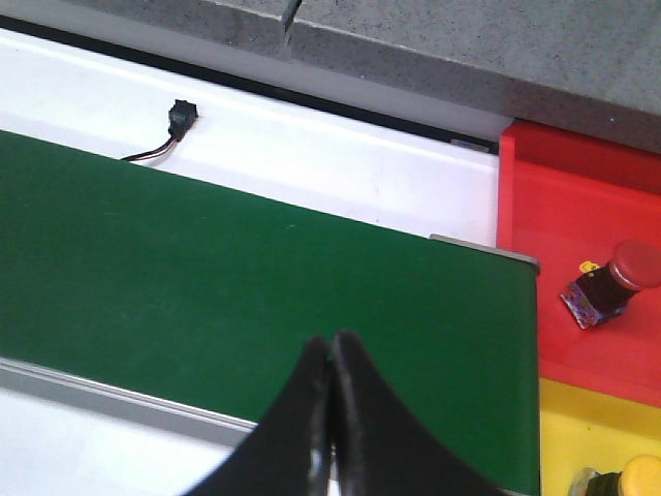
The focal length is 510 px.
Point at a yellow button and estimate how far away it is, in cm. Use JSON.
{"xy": [641, 474], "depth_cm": 27.3}
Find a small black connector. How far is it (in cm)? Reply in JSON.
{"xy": [182, 114], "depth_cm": 46.9}
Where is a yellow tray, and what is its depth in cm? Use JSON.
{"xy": [593, 429], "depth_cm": 35.9}
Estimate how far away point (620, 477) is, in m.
0.281
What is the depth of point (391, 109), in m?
0.498
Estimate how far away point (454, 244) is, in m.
0.350
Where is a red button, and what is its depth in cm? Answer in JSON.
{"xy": [636, 258], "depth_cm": 35.4}
